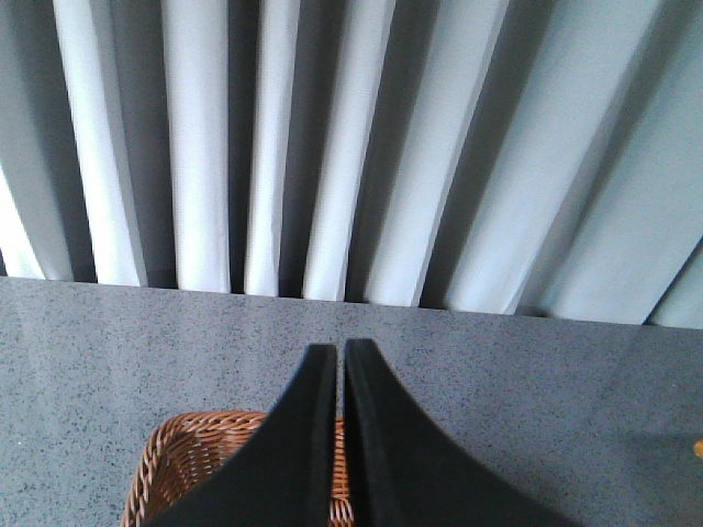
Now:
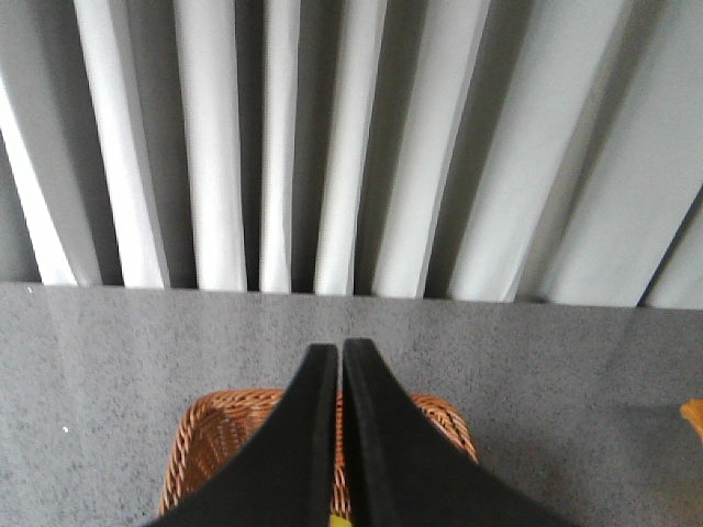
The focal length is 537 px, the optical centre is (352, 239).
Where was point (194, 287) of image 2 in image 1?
[173, 287]
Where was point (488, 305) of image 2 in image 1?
[487, 317]
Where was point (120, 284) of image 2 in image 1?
[92, 281]
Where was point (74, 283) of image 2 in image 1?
[41, 278]
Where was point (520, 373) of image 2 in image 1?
[519, 396]
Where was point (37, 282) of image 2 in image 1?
[2, 275]
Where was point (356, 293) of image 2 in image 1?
[347, 300]
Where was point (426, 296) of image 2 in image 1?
[422, 306]
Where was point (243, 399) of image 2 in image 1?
[217, 422]
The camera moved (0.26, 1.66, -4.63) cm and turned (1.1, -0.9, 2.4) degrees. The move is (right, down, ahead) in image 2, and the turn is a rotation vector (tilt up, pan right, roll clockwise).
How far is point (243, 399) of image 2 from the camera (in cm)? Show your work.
Match in image 1: (217, 422)
Lens distortion: small
With the camera's turn undone = (217, 422) rotated by (-1.1, 0.9, -2.4) degrees = (233, 438)
Disparity in y = 438 - 399 = 39 px
Pixels from centre = 438 - 239 = 199 px
Depth = (focal length * move down - pixels from centre * move ahead) / disparity = (537 * 1.66 - 199 * (-4.63)) / 39 = (891.42 - (-921.37)) / 39 = 1812.79 / 39 = 46.5 cm
